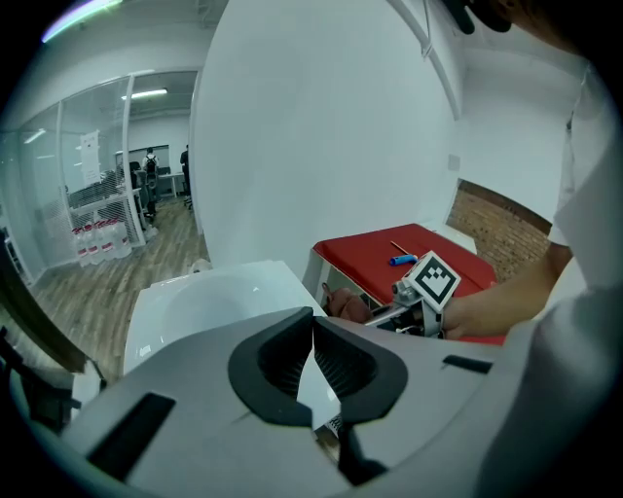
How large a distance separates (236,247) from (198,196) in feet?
0.585

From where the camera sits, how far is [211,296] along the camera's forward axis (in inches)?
6.85

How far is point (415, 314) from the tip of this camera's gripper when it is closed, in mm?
164

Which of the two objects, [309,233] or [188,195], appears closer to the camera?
[309,233]

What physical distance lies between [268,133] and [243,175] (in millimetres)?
125

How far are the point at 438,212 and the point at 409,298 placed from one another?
199.2 cm

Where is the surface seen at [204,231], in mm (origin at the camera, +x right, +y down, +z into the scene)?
(-284, -37, 338)

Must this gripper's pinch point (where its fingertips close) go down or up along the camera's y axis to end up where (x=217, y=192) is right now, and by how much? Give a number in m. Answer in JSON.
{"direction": "up", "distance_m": 0.185}

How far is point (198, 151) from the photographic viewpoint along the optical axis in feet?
0.811

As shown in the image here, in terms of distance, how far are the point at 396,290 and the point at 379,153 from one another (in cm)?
61.9

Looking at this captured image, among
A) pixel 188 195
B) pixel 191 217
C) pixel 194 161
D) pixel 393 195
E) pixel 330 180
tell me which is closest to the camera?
pixel 194 161

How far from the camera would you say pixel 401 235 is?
83.6cm

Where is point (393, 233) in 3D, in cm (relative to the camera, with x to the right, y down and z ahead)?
(50.7, -6.9, 85.0)

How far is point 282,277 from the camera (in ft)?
0.894

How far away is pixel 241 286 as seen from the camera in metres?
0.206

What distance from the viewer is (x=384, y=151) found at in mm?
583

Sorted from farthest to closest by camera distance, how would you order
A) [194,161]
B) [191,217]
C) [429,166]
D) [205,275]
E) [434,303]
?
[191,217] → [429,166] → [194,161] → [205,275] → [434,303]

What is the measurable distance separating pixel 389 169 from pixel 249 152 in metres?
0.673

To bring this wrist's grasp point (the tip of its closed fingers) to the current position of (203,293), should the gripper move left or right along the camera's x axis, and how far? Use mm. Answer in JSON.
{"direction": "left", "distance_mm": 160}

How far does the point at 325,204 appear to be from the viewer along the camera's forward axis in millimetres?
538

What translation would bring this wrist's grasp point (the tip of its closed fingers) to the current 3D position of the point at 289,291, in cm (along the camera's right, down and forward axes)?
(-4.7, 2.6, 13.3)

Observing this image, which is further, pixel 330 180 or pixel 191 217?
pixel 191 217

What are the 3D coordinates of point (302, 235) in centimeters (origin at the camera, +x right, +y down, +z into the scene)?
(-3.8, -3.4, 54.5)

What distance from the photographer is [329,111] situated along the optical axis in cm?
36.4

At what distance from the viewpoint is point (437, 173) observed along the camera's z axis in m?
1.086

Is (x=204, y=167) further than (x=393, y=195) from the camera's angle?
No

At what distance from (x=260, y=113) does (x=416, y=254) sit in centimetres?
82.5
